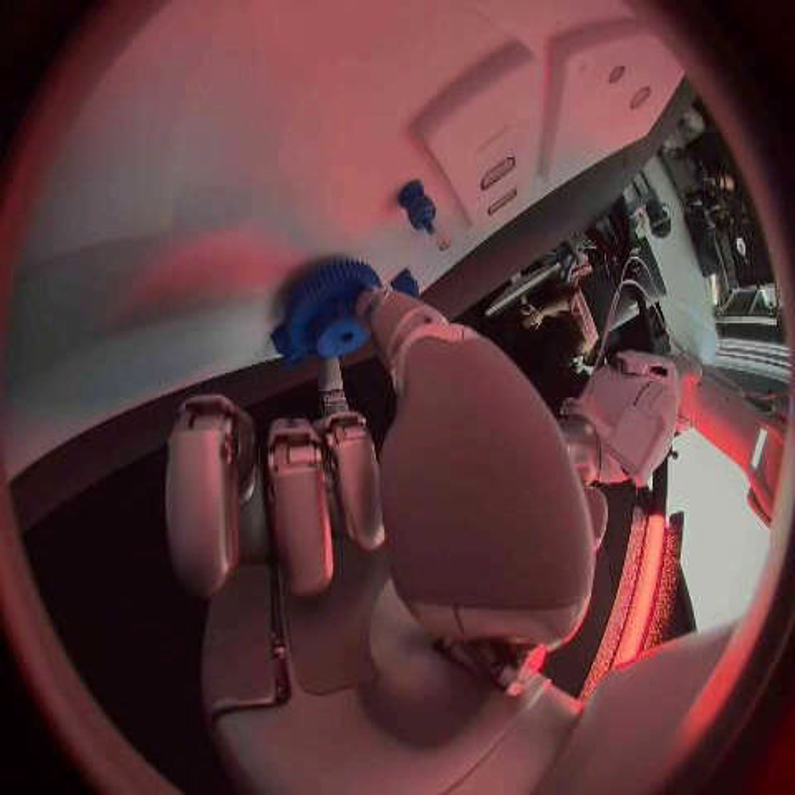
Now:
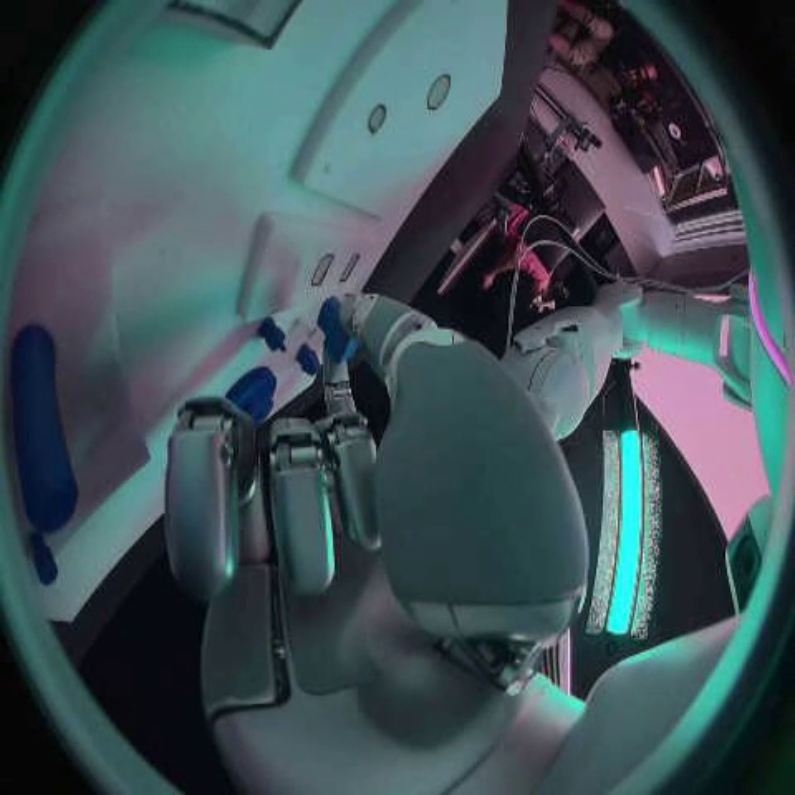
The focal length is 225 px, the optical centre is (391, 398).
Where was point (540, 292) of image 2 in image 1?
[583, 353]
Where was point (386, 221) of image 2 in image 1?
[542, 180]
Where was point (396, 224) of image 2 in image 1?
[540, 193]
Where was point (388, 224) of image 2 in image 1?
[539, 185]
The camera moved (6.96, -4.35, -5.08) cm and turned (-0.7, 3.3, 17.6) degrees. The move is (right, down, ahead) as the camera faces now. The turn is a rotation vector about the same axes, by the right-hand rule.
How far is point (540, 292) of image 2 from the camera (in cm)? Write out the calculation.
Match in image 1: (583, 353)
Lens distortion: too large to triangulate
Depth by eye ≈ 144.2 cm
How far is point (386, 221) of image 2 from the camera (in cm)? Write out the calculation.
Match in image 1: (542, 180)
Lens distortion: too large to triangulate
Depth by eye ≈ 17.6 cm
